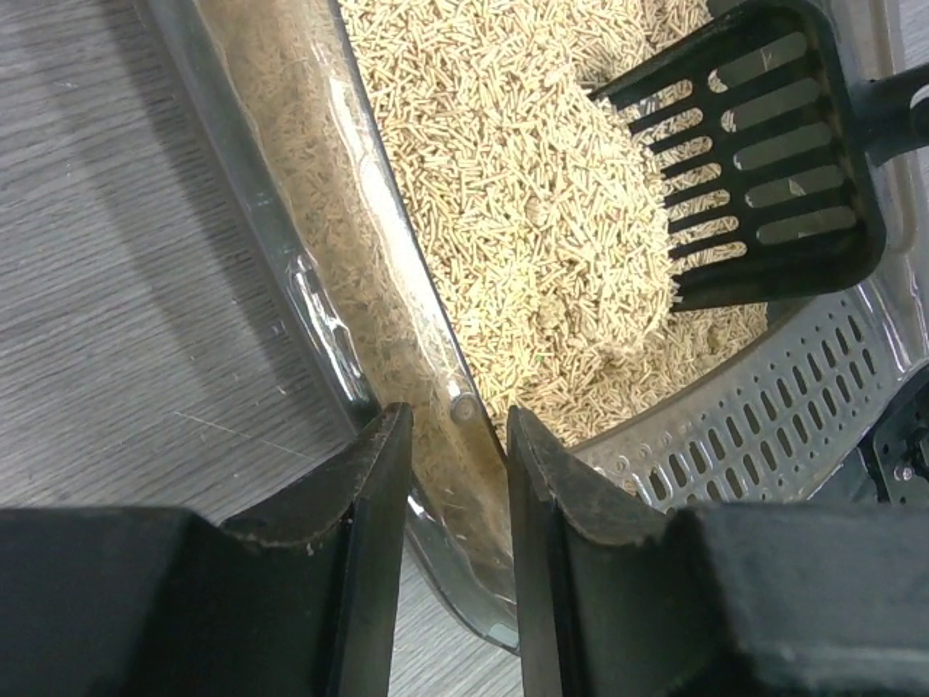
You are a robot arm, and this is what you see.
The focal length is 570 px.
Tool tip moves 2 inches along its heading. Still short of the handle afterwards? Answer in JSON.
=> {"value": true}
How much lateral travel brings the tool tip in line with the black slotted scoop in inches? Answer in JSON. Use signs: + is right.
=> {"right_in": 4.3}
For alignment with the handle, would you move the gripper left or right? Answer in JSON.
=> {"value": "right"}
